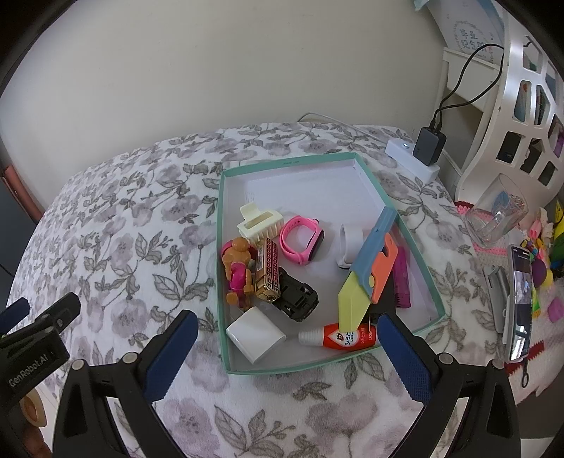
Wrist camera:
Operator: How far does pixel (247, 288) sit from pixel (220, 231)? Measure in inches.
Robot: About 4 in
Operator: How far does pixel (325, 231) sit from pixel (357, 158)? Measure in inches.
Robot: About 6 in
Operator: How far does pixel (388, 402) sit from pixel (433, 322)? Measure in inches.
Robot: About 4 in
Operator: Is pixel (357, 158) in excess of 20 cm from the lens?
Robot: Yes
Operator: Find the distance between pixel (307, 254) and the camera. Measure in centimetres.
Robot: About 24 cm
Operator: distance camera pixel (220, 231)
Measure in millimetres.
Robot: About 270 mm
